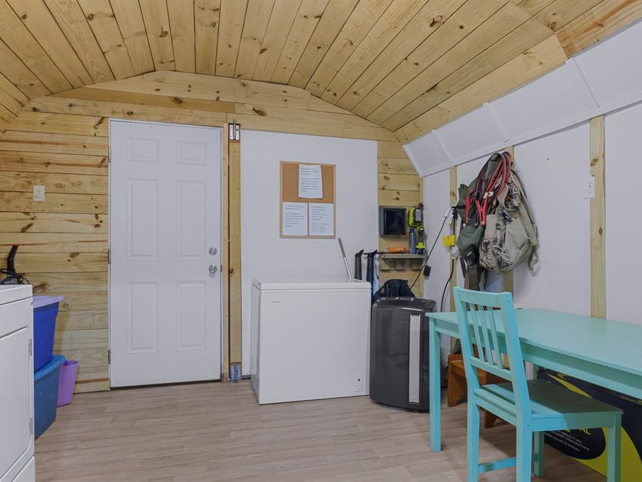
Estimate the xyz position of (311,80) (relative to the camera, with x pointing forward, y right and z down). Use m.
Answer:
(3.36, -0.07, -1.27)

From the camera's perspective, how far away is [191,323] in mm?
3320

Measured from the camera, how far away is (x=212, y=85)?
3372 millimetres

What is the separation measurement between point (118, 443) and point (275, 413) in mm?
917

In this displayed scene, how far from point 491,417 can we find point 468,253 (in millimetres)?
999

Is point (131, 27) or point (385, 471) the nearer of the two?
point (385, 471)

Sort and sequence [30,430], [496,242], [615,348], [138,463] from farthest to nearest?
[496,242]
[138,463]
[30,430]
[615,348]

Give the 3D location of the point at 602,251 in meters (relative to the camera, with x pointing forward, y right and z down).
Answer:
(2.13, 1.41, 0.05)

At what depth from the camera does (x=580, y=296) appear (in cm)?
226

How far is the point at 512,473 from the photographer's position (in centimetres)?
202

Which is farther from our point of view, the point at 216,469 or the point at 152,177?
the point at 152,177

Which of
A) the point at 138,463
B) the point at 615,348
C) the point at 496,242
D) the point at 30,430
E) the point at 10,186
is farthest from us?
the point at 10,186

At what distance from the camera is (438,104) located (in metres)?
3.04

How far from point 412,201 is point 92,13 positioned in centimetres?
272

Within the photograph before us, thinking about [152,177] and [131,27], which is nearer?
[131,27]

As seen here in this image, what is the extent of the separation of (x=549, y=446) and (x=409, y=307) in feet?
3.54

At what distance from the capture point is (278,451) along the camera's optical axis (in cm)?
224

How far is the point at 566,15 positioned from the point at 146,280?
3.10m

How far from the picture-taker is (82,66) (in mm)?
2803

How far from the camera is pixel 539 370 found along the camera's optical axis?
2.38 m

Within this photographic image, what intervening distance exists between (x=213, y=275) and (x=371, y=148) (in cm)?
174

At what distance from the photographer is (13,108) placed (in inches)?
113

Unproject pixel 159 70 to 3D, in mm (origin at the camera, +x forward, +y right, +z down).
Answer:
(3256, -1242, -1315)
